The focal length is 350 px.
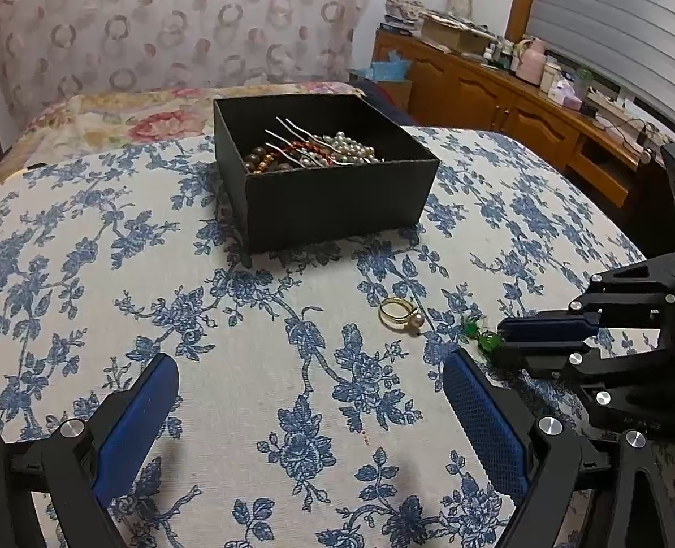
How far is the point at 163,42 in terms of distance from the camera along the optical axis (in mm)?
1430

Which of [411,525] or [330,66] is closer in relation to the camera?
[411,525]

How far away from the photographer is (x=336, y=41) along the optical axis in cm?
182.6

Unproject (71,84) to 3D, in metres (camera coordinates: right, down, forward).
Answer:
(-1.478, -1.061, 1.304)

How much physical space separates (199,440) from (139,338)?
6.3 cm

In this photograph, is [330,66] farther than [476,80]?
Yes

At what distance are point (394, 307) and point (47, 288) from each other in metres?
0.212

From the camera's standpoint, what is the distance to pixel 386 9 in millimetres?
1805

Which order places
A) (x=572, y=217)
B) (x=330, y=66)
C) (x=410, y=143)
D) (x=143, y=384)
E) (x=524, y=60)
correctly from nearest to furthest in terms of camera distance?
(x=143, y=384), (x=410, y=143), (x=572, y=217), (x=524, y=60), (x=330, y=66)

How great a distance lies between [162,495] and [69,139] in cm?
110.7

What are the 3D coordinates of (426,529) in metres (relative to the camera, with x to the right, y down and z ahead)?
(0.040, 0.108, 0.114)

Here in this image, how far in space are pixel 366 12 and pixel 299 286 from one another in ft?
7.647

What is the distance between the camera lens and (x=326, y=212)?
8.09 inches

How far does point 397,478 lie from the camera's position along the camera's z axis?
13.0 cm

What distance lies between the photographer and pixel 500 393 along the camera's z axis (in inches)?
3.44

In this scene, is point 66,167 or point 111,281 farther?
point 66,167

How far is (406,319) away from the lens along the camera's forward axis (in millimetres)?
186

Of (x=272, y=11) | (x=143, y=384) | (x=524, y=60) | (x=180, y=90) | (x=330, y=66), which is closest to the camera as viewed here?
(x=143, y=384)

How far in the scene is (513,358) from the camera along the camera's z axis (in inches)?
6.58

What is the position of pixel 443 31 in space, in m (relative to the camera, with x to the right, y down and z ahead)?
(0.590, -1.268, 1.452)

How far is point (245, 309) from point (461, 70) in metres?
1.761

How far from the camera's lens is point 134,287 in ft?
0.570
